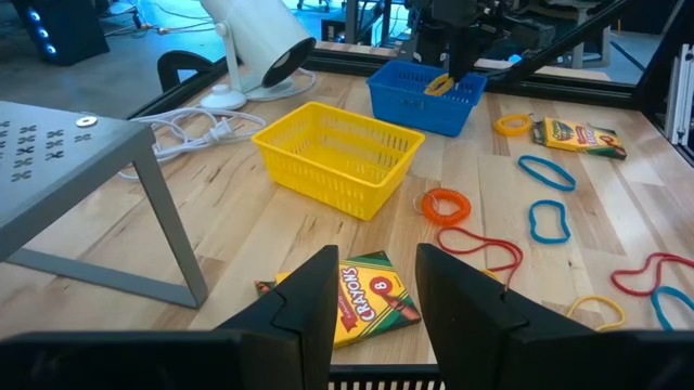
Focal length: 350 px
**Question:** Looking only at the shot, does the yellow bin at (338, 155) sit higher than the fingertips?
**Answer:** Yes

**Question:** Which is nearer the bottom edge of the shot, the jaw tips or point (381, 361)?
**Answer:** Point (381, 361)

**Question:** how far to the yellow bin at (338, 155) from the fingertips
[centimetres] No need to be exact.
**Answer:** Roughly 34 cm

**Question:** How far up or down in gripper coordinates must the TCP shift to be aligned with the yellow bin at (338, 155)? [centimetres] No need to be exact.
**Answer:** 4 cm down

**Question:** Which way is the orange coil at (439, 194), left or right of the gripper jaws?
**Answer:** Right

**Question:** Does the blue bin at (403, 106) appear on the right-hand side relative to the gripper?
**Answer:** Yes

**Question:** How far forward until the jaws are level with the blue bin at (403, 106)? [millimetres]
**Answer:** Roughly 409 mm

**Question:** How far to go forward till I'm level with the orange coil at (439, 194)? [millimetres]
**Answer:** Roughly 268 mm

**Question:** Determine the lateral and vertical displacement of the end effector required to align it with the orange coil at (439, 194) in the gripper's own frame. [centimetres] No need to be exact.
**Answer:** 9 cm right and 7 cm down

